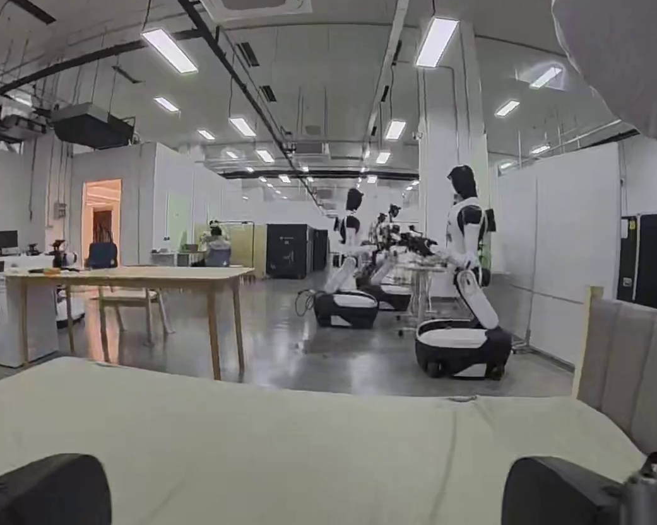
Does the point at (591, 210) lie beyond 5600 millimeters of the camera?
No

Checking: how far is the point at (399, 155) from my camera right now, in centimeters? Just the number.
839

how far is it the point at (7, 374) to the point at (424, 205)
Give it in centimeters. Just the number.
589

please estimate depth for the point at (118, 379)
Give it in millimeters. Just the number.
1053

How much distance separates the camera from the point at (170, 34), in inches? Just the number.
135

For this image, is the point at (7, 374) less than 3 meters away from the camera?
Yes

